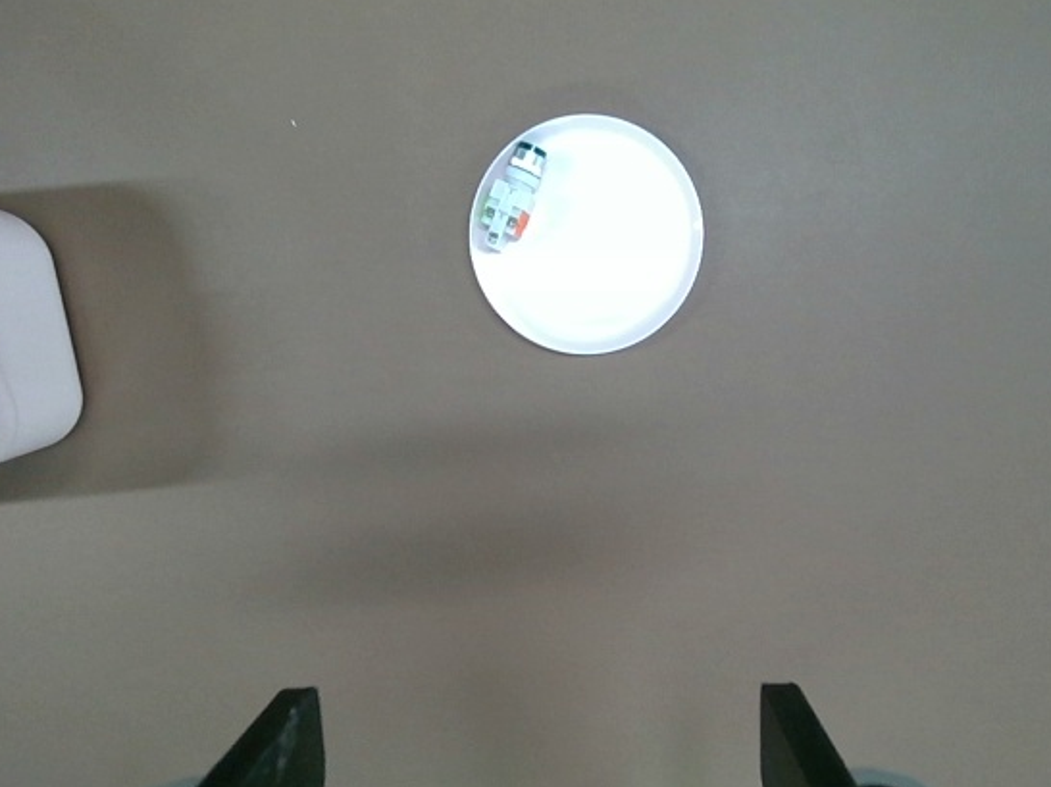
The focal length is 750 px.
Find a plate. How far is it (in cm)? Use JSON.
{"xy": [605, 262], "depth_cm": 60.1}
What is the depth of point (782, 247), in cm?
59.5
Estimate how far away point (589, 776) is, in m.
0.68
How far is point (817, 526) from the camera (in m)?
0.63
